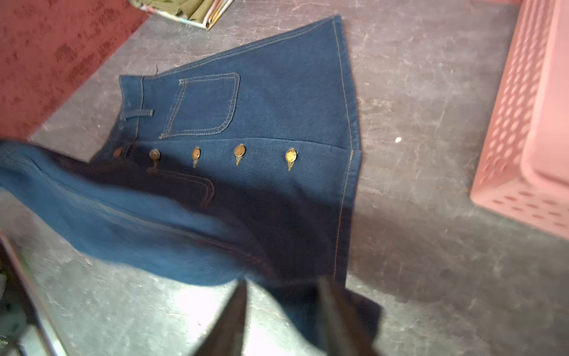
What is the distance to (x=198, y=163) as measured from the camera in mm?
302

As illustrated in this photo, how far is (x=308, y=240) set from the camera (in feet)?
0.754

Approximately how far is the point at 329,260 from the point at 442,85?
272 mm

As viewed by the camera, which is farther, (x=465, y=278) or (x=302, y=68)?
(x=302, y=68)

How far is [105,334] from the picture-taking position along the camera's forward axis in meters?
0.244

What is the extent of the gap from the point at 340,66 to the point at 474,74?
181 millimetres

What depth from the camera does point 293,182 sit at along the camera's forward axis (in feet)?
0.853

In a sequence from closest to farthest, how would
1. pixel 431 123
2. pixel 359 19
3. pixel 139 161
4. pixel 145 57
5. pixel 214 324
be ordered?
pixel 214 324 < pixel 431 123 < pixel 139 161 < pixel 359 19 < pixel 145 57

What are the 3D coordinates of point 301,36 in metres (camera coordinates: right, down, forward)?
(0.038, -0.238, 0.374)

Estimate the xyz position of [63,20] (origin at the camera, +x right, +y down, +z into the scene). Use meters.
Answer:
(-0.489, -0.319, 0.449)

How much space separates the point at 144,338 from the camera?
0.763 ft

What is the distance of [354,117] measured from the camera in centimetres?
28.6

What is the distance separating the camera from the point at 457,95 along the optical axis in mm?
267

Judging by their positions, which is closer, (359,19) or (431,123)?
(431,123)

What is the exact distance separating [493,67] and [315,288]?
0.370 metres

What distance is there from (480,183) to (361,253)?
0.140 metres

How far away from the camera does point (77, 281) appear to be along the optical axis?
28.0 centimetres
